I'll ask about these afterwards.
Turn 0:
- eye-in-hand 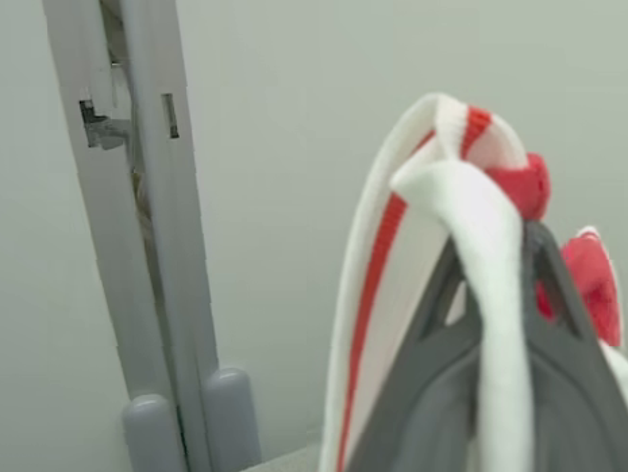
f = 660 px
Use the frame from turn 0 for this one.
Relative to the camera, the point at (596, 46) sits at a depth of 0.649m.
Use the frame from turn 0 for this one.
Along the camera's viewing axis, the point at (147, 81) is 0.525m out.
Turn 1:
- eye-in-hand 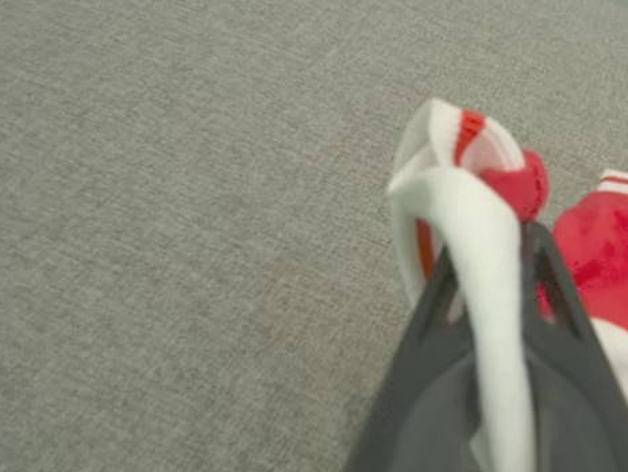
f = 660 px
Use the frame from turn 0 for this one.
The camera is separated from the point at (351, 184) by 0.618m.
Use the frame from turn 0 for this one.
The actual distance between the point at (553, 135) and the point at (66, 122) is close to 0.460m.
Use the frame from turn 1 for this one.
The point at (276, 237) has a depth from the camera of 0.185m.
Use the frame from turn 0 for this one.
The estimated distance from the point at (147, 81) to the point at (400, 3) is 0.214m.
